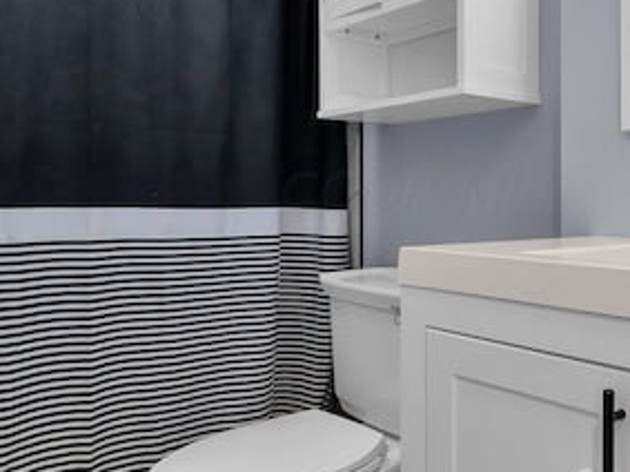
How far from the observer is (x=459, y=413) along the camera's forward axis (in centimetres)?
97

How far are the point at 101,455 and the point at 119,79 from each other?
2.81ft

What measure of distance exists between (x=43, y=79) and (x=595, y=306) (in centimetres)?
130

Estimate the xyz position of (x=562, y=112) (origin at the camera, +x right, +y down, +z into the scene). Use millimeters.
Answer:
(508, -254, 1369)

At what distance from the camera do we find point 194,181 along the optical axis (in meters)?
1.79

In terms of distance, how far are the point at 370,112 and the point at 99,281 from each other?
734 mm

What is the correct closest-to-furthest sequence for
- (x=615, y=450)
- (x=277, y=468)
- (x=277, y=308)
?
(x=615, y=450) < (x=277, y=468) < (x=277, y=308)

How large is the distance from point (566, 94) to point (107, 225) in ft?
3.48

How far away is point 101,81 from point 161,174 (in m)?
0.25

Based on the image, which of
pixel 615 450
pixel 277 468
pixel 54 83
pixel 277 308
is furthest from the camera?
pixel 277 308

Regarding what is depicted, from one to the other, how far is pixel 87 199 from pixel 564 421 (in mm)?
1199

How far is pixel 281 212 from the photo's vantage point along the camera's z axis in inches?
76.9

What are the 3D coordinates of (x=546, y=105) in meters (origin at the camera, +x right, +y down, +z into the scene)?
(0.51, -0.29, 1.47)

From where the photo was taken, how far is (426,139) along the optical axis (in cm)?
182

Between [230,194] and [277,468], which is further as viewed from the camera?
[230,194]

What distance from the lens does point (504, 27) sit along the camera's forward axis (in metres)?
1.42

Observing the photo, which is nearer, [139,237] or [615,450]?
[615,450]

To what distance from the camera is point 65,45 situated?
162 cm

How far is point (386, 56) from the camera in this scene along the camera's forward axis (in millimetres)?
1882

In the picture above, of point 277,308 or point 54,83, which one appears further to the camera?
point 277,308

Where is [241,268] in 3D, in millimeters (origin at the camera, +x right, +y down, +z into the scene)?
(-177, 79, 1859)

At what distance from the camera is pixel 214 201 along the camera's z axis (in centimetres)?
182

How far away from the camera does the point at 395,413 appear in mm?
1592
